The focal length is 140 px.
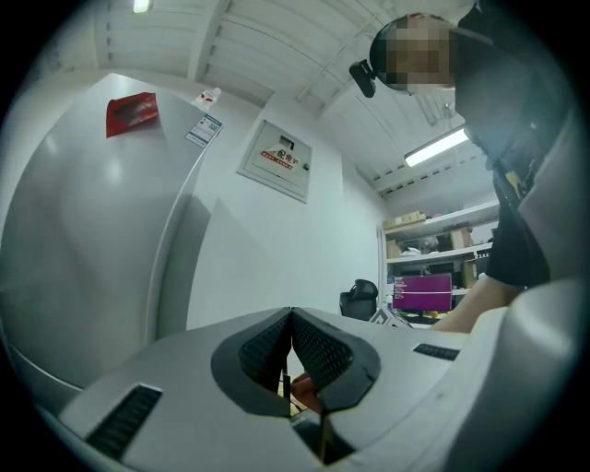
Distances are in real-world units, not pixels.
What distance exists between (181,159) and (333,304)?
105.0 cm

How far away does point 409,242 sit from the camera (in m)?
1.870

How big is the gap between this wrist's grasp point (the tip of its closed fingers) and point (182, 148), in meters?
0.445

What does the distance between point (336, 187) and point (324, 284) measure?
798mm

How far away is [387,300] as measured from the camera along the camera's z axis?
4.237 feet

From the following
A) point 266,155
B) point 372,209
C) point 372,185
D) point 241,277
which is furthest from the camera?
point 372,185

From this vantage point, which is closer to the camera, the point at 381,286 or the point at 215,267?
the point at 215,267

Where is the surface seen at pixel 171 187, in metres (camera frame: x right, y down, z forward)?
(-0.290, -0.117, 0.258)

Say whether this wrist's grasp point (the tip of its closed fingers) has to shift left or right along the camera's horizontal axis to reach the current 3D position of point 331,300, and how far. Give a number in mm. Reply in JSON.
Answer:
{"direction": "right", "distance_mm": 241}

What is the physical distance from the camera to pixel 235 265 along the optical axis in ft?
1.967

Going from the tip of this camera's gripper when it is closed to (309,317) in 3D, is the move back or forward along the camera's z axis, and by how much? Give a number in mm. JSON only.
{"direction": "back", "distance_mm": 21}

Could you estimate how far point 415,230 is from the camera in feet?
4.973

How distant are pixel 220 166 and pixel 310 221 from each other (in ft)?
2.082

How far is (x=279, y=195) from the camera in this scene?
800 millimetres

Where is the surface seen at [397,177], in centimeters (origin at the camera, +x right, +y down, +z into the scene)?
(168.6, -96.5, 185.7)

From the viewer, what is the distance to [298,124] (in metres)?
1.052

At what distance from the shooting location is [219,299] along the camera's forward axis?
53.2 cm

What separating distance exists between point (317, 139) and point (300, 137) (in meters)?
0.229

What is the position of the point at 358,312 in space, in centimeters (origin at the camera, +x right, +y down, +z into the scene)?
(50.0, 59.9, 95.3)

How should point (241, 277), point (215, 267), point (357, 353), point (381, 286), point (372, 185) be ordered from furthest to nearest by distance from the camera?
point (372, 185), point (381, 286), point (241, 277), point (215, 267), point (357, 353)

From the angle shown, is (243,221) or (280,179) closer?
(243,221)

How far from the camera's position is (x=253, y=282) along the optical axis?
0.628 meters

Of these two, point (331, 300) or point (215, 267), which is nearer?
point (215, 267)

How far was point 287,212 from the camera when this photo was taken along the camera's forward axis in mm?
808

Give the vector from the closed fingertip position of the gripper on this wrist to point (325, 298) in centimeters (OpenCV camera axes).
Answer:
(19.7, 34.6, 73.5)

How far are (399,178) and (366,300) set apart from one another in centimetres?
199.2

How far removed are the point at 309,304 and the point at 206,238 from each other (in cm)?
65.2
